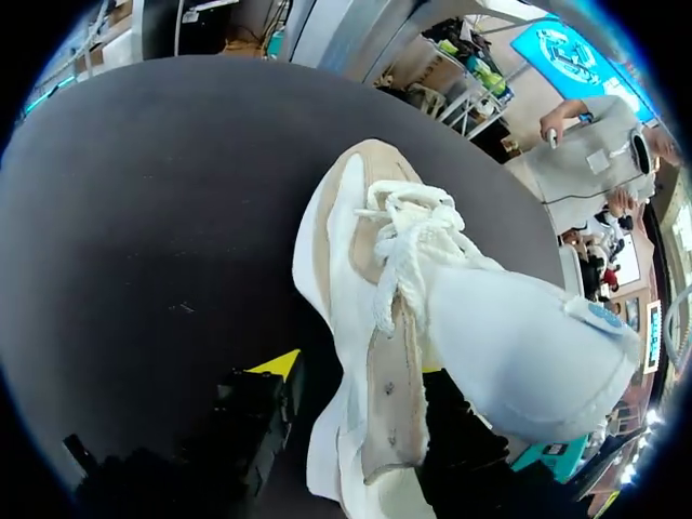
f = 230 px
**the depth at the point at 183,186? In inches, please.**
5.6 in

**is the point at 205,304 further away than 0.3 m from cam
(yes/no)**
No

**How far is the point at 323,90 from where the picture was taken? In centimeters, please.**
23.6 cm

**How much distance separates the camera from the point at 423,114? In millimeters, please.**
317 mm

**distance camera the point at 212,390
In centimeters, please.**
11.7 cm

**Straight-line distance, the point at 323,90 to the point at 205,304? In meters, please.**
0.285 m

